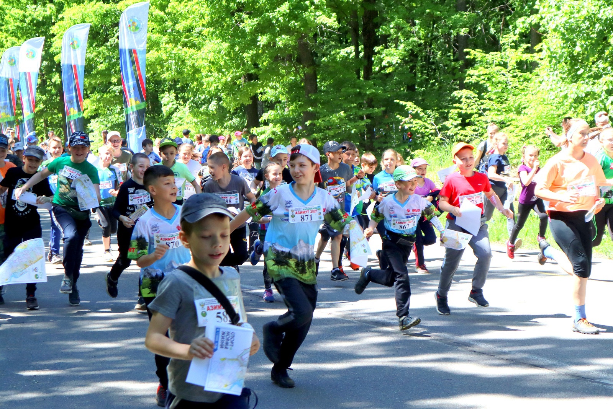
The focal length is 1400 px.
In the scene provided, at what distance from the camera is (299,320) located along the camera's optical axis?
9789mm

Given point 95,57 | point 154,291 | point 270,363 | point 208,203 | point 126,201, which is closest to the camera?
point 208,203

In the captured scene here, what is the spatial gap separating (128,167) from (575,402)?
17066mm

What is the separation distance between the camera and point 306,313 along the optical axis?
9820 millimetres

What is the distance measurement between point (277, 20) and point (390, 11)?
6.68m

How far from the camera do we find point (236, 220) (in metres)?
10.3

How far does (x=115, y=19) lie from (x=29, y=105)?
16832 mm

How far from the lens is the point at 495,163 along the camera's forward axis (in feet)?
72.4

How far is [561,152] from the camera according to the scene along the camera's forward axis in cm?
1309

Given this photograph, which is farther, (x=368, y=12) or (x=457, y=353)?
(x=368, y=12)

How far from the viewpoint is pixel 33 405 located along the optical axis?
977cm

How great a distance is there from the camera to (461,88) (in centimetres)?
5597

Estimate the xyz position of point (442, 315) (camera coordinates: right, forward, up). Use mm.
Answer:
(1424, 14727, -1169)

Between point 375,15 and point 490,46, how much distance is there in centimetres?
1308

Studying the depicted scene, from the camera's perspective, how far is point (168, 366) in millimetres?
5937

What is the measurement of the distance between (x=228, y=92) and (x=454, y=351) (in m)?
37.6

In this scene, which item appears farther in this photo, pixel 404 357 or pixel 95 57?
pixel 95 57

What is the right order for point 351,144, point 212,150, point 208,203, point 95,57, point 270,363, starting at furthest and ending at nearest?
point 95,57 → point 212,150 → point 351,144 → point 270,363 → point 208,203

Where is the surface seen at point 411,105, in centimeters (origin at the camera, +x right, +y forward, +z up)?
(332, 4437, 313)

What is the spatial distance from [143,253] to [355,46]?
42054 mm

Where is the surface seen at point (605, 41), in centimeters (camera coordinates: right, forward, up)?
(670, 3148, 367)

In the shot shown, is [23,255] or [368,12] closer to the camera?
[23,255]

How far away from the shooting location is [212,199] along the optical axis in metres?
5.89
